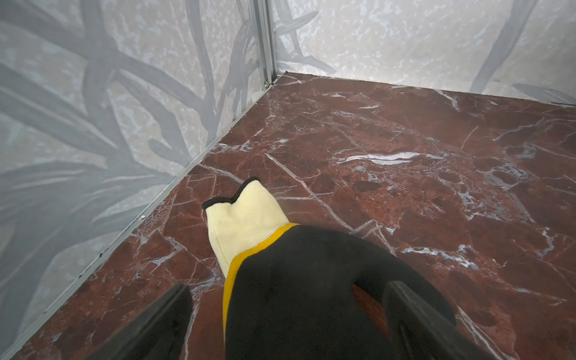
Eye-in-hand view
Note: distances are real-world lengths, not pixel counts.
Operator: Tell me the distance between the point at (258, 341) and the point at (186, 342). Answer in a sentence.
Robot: My estimate is 6.0 cm.
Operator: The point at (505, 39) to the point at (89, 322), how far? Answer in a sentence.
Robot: That's roughly 57.3 cm.
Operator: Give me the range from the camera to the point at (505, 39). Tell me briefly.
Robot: Roughly 29.2 cm.
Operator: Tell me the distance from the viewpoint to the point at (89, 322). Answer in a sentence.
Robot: I'd say 15.7 cm.
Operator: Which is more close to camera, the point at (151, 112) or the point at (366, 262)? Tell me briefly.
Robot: Should be the point at (366, 262).
